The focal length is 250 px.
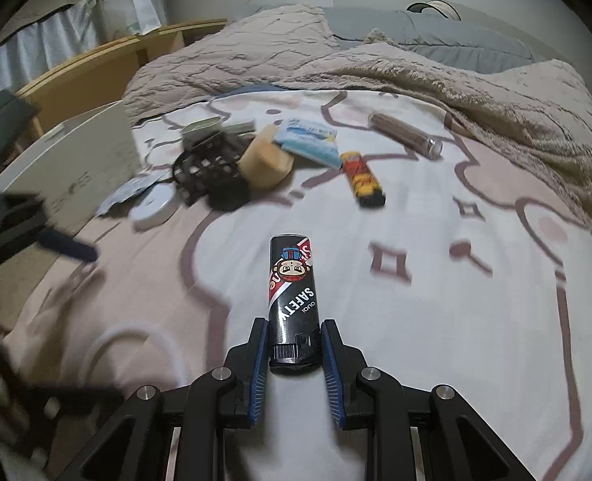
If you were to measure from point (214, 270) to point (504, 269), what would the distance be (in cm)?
19.4

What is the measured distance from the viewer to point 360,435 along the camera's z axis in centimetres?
7.9

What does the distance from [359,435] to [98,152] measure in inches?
14.35

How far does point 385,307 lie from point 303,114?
0.30m

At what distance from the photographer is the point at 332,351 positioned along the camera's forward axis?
88mm

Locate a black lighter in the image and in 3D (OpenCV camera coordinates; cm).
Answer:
(292, 291), at (-0.2, 2.6, 12.5)

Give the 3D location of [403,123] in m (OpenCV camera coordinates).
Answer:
(0.127, -0.142, 0.257)

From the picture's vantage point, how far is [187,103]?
49.6cm

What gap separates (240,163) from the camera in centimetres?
20.0

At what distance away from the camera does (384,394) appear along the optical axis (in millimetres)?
63

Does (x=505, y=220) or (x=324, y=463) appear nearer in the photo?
(x=324, y=463)

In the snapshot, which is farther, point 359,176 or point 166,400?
point 359,176

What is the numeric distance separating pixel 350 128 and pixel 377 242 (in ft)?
0.66

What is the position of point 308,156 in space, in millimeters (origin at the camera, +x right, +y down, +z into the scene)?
(11, -77, 221)

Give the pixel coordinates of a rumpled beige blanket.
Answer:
(495, 93)

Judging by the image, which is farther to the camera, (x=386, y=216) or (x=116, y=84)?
(x=116, y=84)

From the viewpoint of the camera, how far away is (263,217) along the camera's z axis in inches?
7.15

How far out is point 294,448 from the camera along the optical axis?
0.253 feet

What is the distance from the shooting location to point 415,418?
0.190 ft
